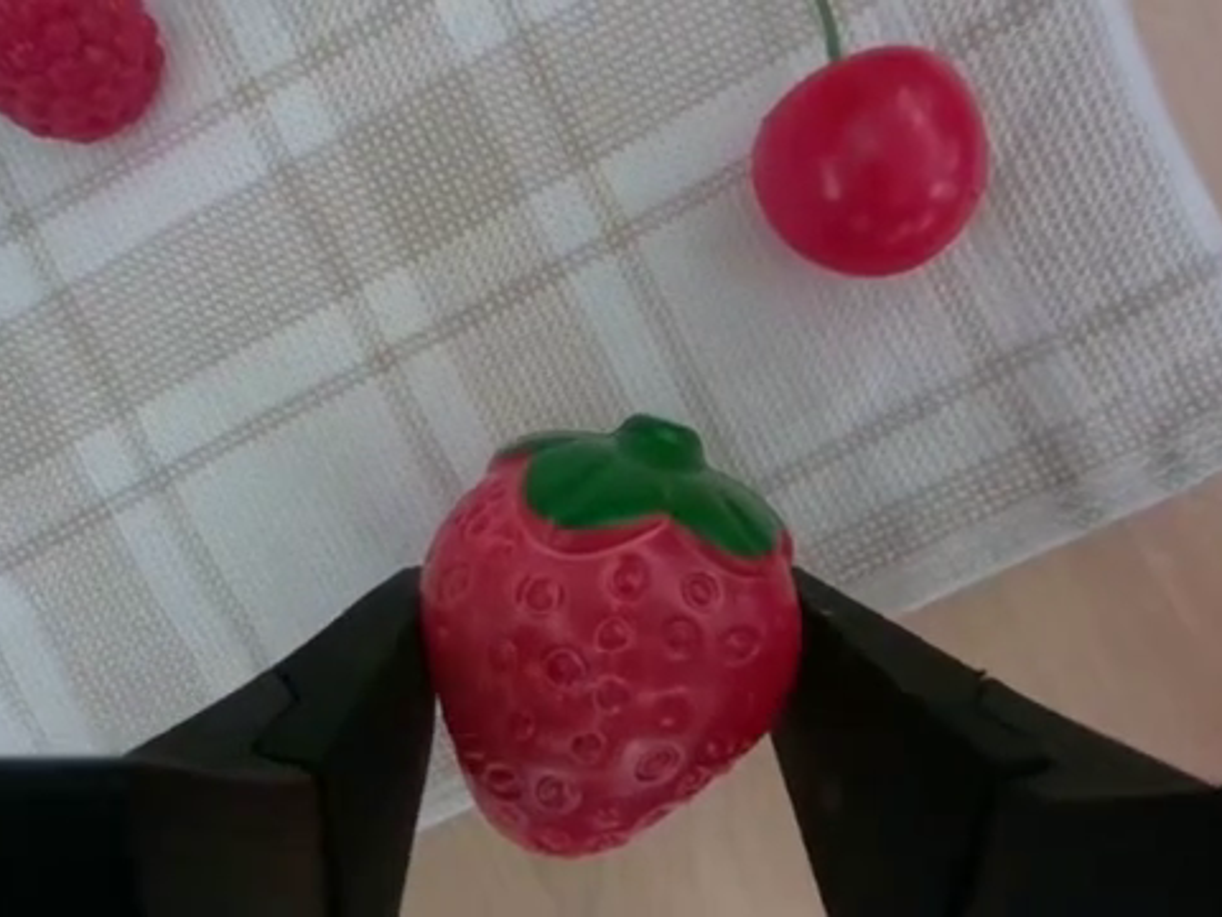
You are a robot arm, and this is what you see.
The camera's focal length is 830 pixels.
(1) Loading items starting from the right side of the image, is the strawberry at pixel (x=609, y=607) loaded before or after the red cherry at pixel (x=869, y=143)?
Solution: after
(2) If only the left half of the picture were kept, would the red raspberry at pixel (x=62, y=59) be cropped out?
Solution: no
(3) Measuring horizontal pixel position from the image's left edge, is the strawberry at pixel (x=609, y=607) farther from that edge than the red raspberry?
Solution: yes
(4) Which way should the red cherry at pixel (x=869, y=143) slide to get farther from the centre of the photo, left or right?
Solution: right
